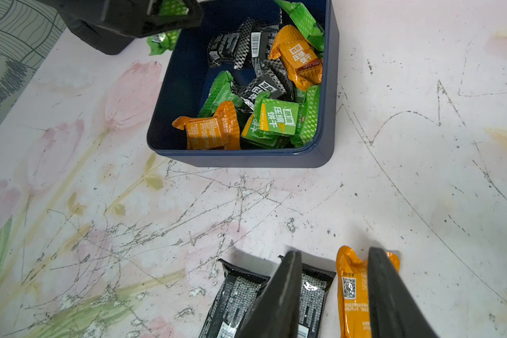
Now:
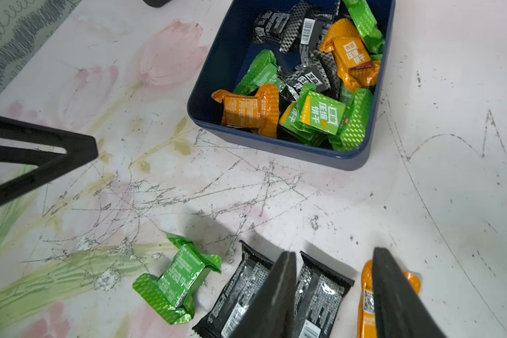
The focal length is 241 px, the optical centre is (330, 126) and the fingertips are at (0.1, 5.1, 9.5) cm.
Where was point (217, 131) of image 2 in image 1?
[182, 156]
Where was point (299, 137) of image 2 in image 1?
[262, 145]
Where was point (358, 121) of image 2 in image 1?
[313, 116]
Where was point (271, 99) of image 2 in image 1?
[230, 115]
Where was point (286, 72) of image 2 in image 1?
[240, 86]
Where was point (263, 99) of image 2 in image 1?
[224, 117]
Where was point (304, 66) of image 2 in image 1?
[258, 77]
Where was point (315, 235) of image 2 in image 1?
[293, 237]
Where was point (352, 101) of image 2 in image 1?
[305, 99]
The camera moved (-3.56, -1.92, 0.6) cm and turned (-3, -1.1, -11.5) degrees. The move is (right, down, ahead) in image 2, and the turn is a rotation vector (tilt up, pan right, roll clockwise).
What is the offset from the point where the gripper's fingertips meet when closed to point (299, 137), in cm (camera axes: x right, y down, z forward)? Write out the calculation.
In image 1: (262, 145)
Lens distortion: small
Corrected for the turn = (262, 145) rotated by (3, 1.1, 11.5) degrees = (266, 119)
Parallax in x = 266 - 299 = -33 px
Pixels from centre = 266 - 330 = -64 px
Depth = (focal length * move right - pixels from centre * move ahead) / parallax = (241 * (-3.56) - (-64) * 0.6) / (-33) = (-857.96 - (-38.4)) / (-33) = -819.56 / (-33) = 24.8 cm
Right of the camera = (x - centre x) * depth / focal length = (299 - 330) * 24.8 / 241 = -3.2 cm
Down from the camera = (y - centre y) * depth / focal length = (137 - 126) * 24.8 / 241 = 1.1 cm
From the fingertips = (right, down, depth) - fingertips = (-3.2, 1.1, 24.8) - (0.1, 5.1, 9.5) = (-3.3, -4.0, 15.3) cm
Between the fingers? no
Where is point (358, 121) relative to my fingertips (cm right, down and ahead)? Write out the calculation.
In image 1: (313, 116)
Lens distortion: small
Corrected for the turn = (313, 116) rotated by (3, 1.1, 11.5) degrees = (321, 101)
Parallax in x = 321 - 358 = -37 px
Pixels from centre = 321 - 330 = -9 px
Depth = (focal length * move right - pixels from centre * move ahead) / parallax = (241 * (-3.56) - (-9) * 0.6) / (-37) = (-857.96 - (-5.4)) / (-37) = -852.56 / (-37) = 23.0 cm
Right of the camera = (x - centre x) * depth / focal length = (358 - 330) * 23.0 / 241 = 2.7 cm
Down from the camera = (y - centre y) * depth / focal length = (121 - 126) * 23.0 / 241 = -0.5 cm
From the fingertips = (right, down, depth) - fingertips = (2.7, -0.5, 23.0) - (0.1, 5.1, 9.5) = (2.6, -5.6, 13.5) cm
Between the fingers? no
